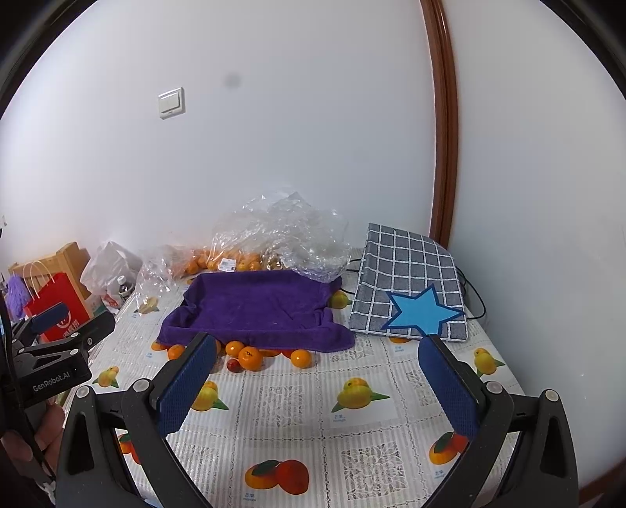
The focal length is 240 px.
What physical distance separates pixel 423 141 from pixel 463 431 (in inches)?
29.41

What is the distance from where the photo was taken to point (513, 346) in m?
0.392

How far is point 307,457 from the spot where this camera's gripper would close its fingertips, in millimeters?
245

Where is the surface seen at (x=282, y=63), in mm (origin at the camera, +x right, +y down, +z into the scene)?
(-97, -553, 479)

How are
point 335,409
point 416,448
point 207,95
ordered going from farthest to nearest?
point 207,95
point 335,409
point 416,448

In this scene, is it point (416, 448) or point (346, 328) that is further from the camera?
point (346, 328)

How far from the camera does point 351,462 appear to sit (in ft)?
0.765

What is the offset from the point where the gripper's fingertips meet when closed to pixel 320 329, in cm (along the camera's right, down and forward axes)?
(0.2, 7.4, 27.7)

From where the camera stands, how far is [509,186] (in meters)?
0.389

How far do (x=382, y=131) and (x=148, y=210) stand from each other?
2.596 feet

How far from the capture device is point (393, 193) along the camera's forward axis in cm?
68.8

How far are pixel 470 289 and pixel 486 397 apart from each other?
63.7cm

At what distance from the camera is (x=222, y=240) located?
2.178 ft

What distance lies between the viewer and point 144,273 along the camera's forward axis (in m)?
0.542

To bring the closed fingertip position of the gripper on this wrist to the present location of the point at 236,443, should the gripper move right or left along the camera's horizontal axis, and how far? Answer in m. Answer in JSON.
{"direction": "left", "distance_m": 0.115}

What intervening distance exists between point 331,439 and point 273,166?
0.649 metres

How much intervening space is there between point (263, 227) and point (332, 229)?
8.12 inches

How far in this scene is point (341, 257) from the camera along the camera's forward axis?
1.850 ft

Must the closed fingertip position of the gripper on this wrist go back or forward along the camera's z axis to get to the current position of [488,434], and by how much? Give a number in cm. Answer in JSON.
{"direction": "back", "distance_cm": 8.6}

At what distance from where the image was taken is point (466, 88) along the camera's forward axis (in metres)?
0.429

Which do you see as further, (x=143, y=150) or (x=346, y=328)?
(x=143, y=150)

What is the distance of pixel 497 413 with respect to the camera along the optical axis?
0.050m

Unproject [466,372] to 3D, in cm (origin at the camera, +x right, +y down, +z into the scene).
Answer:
(5.8, 4.1, 7.4)

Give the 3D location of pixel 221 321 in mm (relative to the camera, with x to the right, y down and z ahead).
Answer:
(-206, 119, 476)

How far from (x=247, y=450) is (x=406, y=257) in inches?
20.64

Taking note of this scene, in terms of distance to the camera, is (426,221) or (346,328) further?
(426,221)

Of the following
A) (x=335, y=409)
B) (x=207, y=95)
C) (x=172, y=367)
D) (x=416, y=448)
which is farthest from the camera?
(x=207, y=95)
